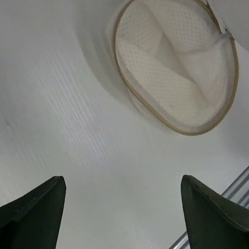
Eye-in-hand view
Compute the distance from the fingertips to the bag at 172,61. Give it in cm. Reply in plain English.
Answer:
The fingertips are 25.5 centimetres from the bag at 172,61.
